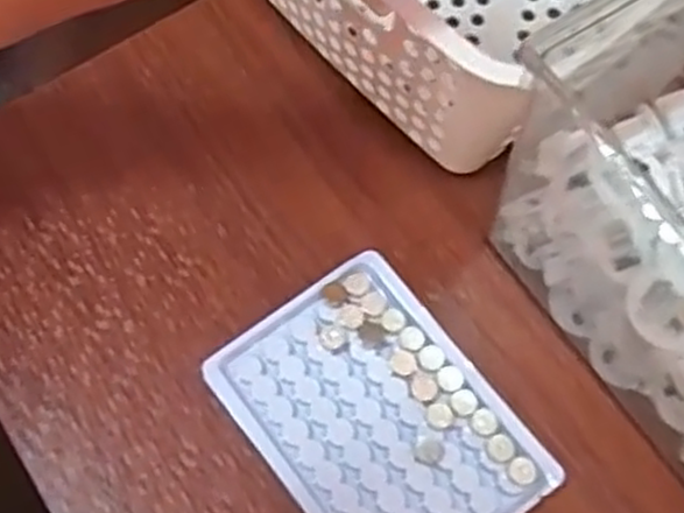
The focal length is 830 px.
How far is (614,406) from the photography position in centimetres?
39.4

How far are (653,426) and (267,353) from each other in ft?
0.575

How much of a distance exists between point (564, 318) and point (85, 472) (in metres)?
0.232

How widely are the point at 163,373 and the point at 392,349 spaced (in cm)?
10.7

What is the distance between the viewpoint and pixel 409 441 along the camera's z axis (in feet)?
1.187

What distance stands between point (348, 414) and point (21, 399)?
15.2 centimetres

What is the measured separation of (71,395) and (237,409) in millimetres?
80

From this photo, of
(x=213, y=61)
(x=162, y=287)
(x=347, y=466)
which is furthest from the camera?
(x=213, y=61)

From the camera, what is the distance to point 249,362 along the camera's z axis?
0.371 meters

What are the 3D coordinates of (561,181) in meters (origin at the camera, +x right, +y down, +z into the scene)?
(0.088, -0.031, 0.352)

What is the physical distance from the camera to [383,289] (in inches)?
15.07

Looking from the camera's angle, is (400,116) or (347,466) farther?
(400,116)

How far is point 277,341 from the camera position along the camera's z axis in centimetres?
37.5

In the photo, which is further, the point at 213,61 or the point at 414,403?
the point at 213,61

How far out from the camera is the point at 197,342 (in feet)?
1.279

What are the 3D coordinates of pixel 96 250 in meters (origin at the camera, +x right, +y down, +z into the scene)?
(-0.122, -0.003, 0.402)

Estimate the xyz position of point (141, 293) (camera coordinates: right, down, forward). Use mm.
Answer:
(-97, 18, 395)

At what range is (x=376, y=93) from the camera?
41.7 centimetres

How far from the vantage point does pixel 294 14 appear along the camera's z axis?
43.2cm

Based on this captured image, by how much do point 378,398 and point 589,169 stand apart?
13.1 cm

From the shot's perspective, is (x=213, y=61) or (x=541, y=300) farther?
(x=213, y=61)

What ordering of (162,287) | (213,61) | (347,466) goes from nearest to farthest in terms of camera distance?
(347,466)
(162,287)
(213,61)

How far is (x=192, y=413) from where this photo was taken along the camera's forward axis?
0.383 meters
